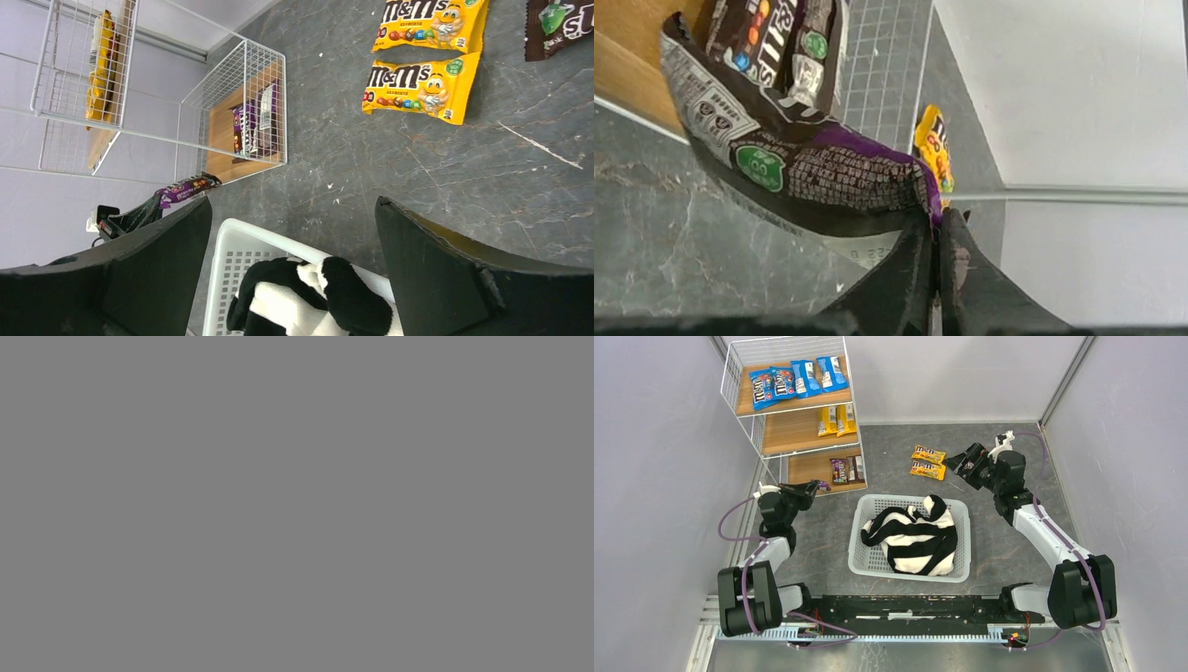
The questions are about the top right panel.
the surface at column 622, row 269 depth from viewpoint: 238 mm
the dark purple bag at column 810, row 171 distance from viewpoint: 142 mm
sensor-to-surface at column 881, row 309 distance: 81 mm
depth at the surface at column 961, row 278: 93 mm
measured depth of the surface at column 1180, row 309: 883 mm
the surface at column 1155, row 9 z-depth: 584 mm
